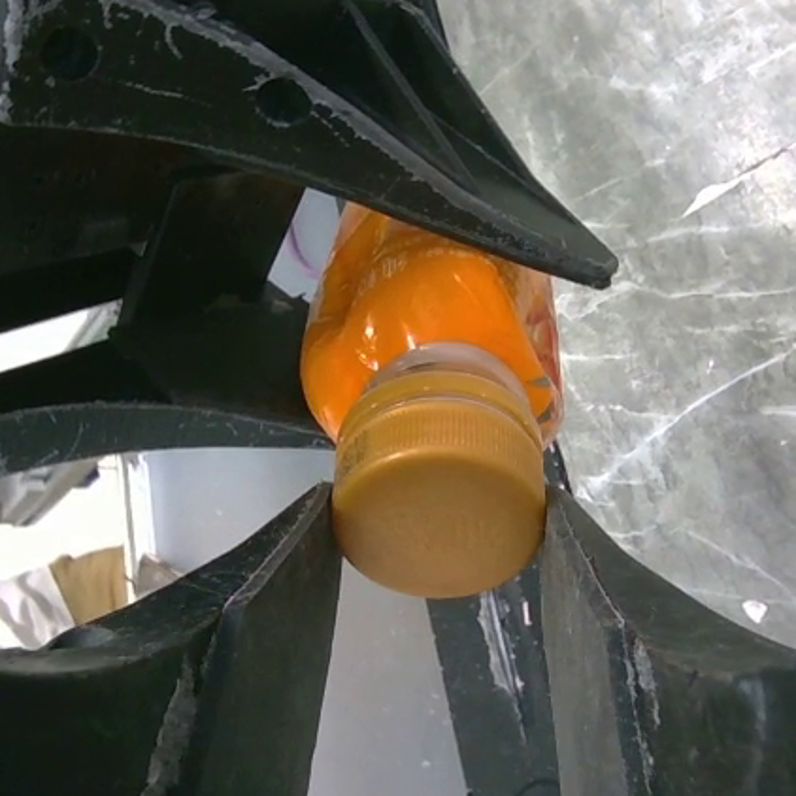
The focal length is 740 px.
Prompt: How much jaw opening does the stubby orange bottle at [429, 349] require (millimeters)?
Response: Maybe 57 mm.

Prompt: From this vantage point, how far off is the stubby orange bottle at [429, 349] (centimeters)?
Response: It's about 14.5 cm away.

